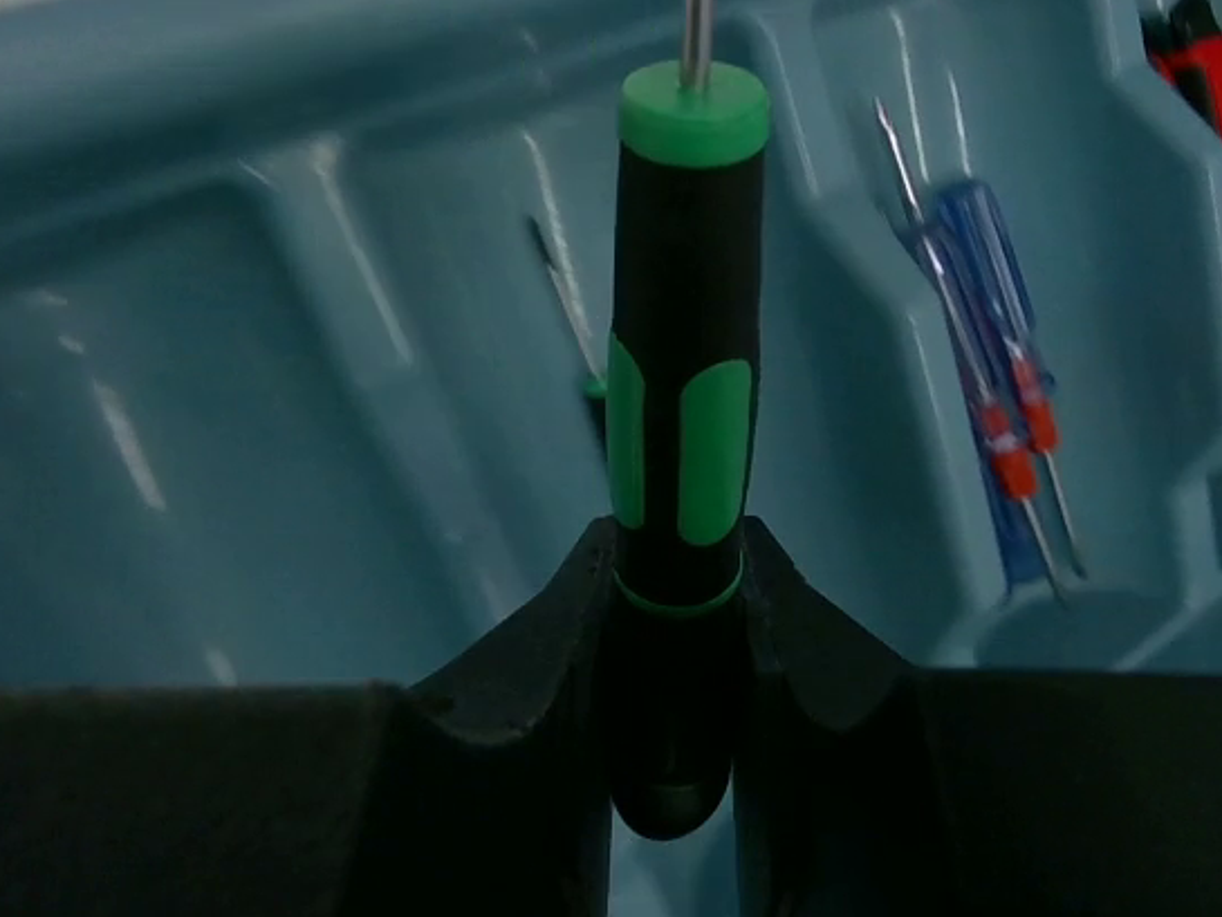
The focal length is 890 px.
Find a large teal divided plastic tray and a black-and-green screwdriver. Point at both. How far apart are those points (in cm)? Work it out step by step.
Large teal divided plastic tray: pixel (272, 440), depth ≈ 21.4 cm
Black-and-green screwdriver: pixel (691, 110), depth ≈ 7.6 cm
Offset in the image plane ≈ 10.6 cm
Depth offset = 21.4 - 7.6 = 13.8 cm
Distance = sqrt(offset in the image plane^2 + depth offset^2) = sqrt(10.6^2 + 13.8^2) = 17.4 cm
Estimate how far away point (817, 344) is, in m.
0.244
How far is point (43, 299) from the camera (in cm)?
18.9
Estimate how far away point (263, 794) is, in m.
0.031
